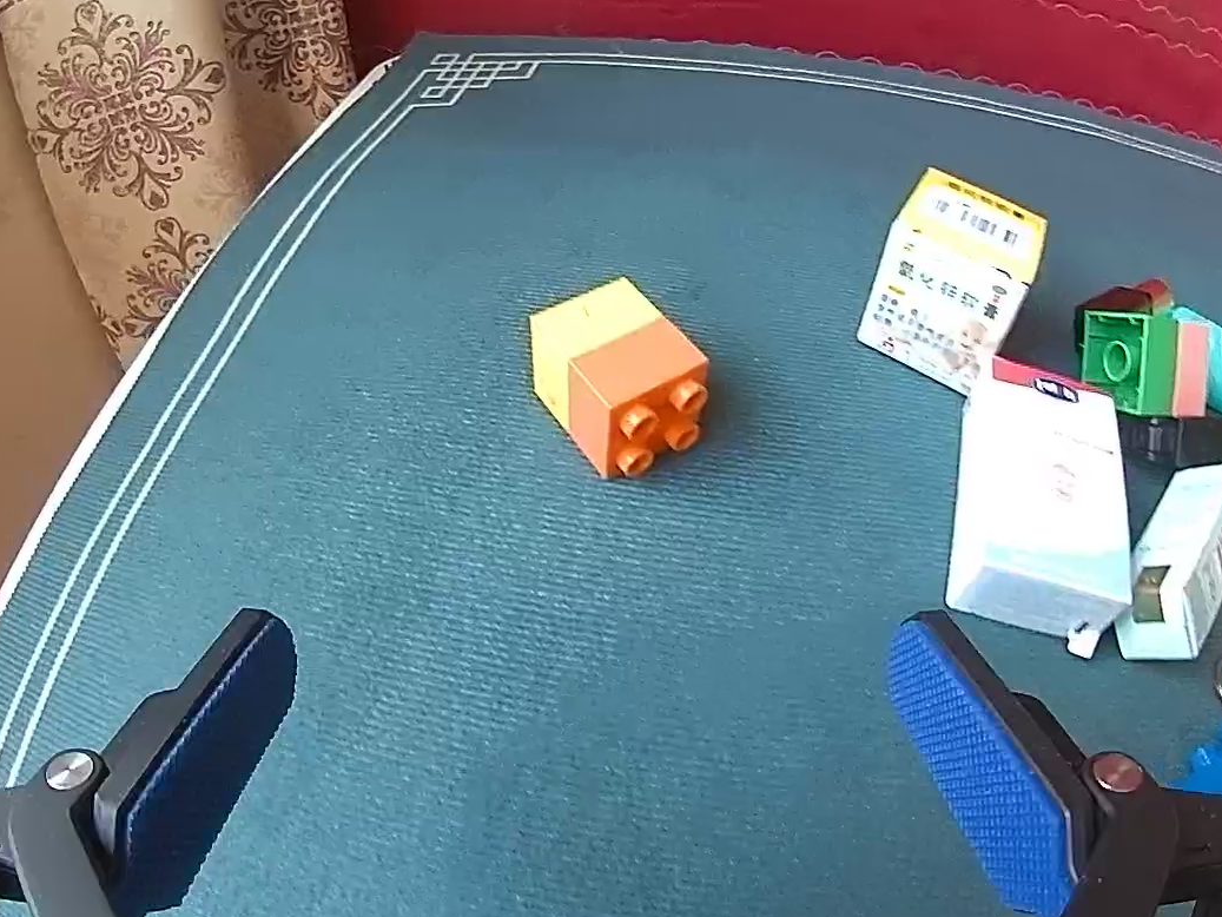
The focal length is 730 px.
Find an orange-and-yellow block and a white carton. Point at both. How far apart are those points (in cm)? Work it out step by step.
Orange-and-yellow block: pixel (621, 380), depth ≈ 18.0 cm
White carton: pixel (1041, 513), depth ≈ 15.5 cm
Offset in the image plane ≈ 11.0 cm
Depth offset = 18.0 − 15.5 = 2.5 cm
Total distance = √(offset in the image plane² + depth offset²) = √(11.0² + 2.5²) = 11.3 cm
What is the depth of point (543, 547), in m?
0.186
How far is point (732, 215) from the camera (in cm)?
28.8
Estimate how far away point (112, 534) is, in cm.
19.2
